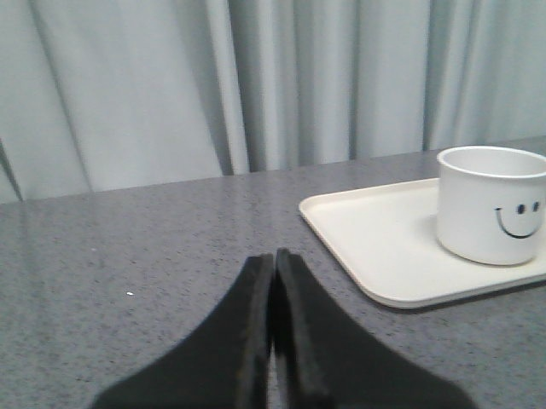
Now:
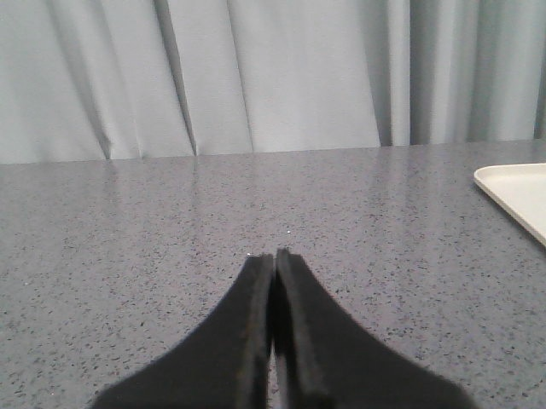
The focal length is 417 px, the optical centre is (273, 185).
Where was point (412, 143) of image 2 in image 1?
[251, 170]
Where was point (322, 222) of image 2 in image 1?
[164, 276]
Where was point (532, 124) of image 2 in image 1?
[347, 147]
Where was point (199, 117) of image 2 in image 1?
[20, 158]
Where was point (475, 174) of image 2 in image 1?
[300, 206]
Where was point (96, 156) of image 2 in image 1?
out of view
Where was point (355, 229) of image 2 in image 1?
[197, 279]
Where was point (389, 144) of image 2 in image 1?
[230, 172]
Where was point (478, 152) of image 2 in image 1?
[305, 177]
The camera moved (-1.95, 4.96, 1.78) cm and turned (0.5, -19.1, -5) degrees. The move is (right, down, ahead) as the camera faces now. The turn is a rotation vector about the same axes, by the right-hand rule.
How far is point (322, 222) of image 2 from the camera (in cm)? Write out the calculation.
Match in image 1: (164, 276)
Lens distortion: small
With the camera's turn undone = (164, 276) rotated by (-0.5, 19.1, 5) degrees = (298, 273)
Disparity in y = 273 - 222 = 51 px
Pixels from centre = 273 - 185 = 88 px
Depth = (focal length * move down - pixels from centre * move ahead) / disparity = (417 * 4.96 - 88 * 1.78) / 51 = (2068.32 - 156.64) / 51 = 1911.68 / 51 = 37.5 cm
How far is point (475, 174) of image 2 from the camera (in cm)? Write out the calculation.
Match in image 1: (300, 206)
Lens distortion: small
With the camera's turn undone = (300, 206) rotated by (-0.5, 19.1, 5) degrees = (446, 220)
Disparity in y = 220 - 174 = 46 px
Pixels from centre = 220 - 185 = 35 px
Depth = (focal length * move down - pixels from centre * move ahead) / disparity = (417 * 4.96 - 35 * 1.78) / 46 = (2068.32 - 62.3) / 46 = 2006.02 / 46 = 43.6 cm
